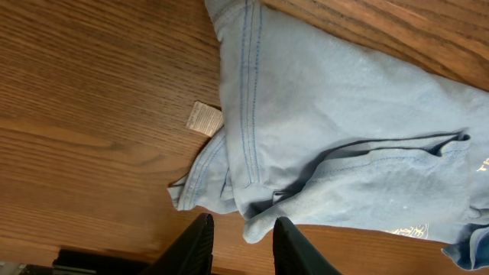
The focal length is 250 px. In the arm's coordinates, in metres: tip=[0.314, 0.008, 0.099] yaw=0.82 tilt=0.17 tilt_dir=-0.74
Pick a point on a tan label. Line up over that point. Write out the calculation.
Tan label: pixel (204, 122)
Spot straight below the gripper: (244, 109)
Gap right in the picture ~ -0.033 m
Gap up in the picture ~ -0.022 m
Picture right, in the arm's axes = (cos(yaw), sin(yaw)) = (cos(0.82), sin(0.82)) = (0.682, 0.731)
Picture up, in the arm's axes = (-sin(yaw), cos(yaw)) = (-0.731, 0.682)
Move = gap right * picture right + gap up * picture up = -0.033 * (0.682, 0.731) + (-0.022) * (-0.731, 0.682) = (-0.006, -0.039) m
New position = tip + move = (0.314, 0.008) + (-0.006, -0.039) = (0.308, -0.031) m
Distance to move = sqrt((-0.006)**2 + (-0.039)**2) = 0.039 m
Lined up before the move (within 0.02 m)? 0.039 >= 0.02, so no
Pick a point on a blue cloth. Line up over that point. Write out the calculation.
Blue cloth: pixel (348, 148)
Spot straight below the gripper: (244, 109)
Gap right in the picture ~ 0.080 m
Gap up in the picture ~ -0.032 m
Picture right, in the arm's axes = (cos(yaw), sin(yaw)) = (cos(0.82), sin(0.82)) = (0.682, 0.731)
Picture up, in the arm's axes = (-sin(yaw), cos(yaw)) = (-0.731, 0.682)
Move = gap right * picture right + gap up * picture up = 0.080 * (0.682, 0.731) + (-0.032) * (-0.731, 0.682) = (0.078, 0.037) m
New position = tip + move = (0.314, 0.008) + (0.078, 0.037) = (0.392, 0.045) m
Distance to move = sqrt(0.078**2 + 0.037**2) = 0.086 m
Lined up before the move (within 0.02 m)? 0.086 >= 0.02, so no
